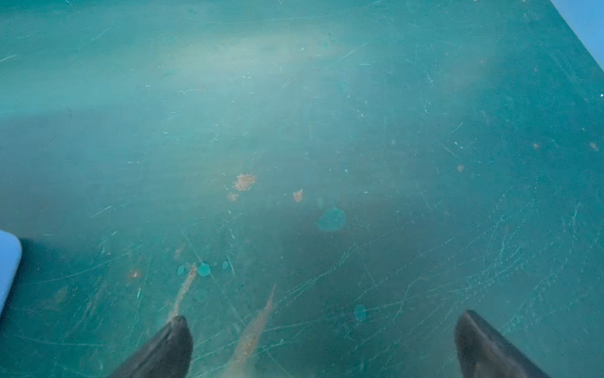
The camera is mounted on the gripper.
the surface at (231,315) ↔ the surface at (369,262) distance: 87 mm
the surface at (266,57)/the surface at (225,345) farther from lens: the surface at (266,57)
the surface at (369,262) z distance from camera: 164 mm
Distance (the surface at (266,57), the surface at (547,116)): 239 mm
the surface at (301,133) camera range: 211 mm
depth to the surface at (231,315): 160 mm
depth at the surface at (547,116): 198 mm
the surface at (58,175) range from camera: 214 mm
